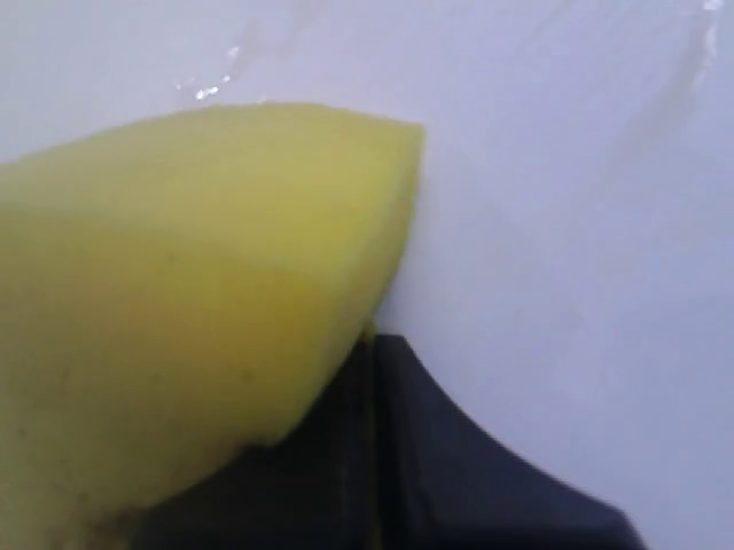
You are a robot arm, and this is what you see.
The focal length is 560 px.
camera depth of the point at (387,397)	9 cm
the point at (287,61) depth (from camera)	12 cm
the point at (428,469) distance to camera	7 cm
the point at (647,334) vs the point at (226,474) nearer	The point at (226,474)
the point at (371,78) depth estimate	12 cm
